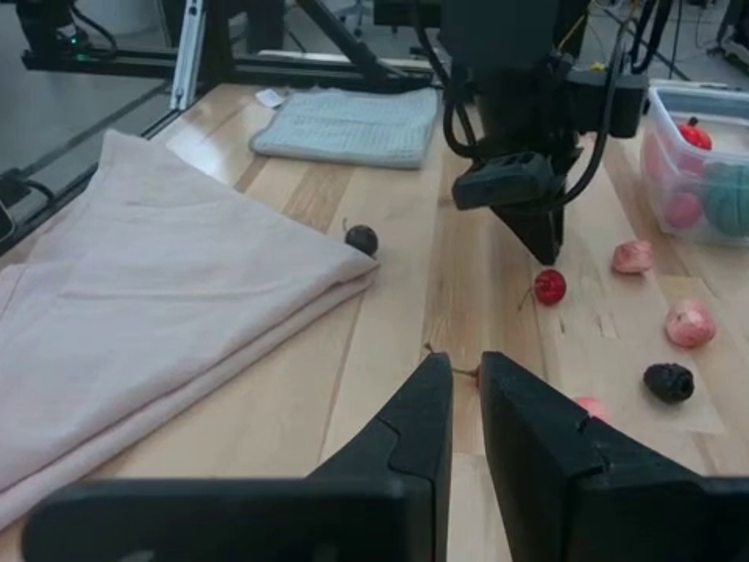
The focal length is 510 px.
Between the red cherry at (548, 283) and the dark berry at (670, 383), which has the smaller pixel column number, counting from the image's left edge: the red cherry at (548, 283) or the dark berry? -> The red cherry
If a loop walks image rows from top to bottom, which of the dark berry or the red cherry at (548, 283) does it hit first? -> The red cherry
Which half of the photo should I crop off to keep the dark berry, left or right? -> Left
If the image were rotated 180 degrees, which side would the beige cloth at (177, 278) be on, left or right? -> Right
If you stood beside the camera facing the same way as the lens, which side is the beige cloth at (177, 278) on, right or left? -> Left
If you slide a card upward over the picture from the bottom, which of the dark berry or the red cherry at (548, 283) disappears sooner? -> The dark berry
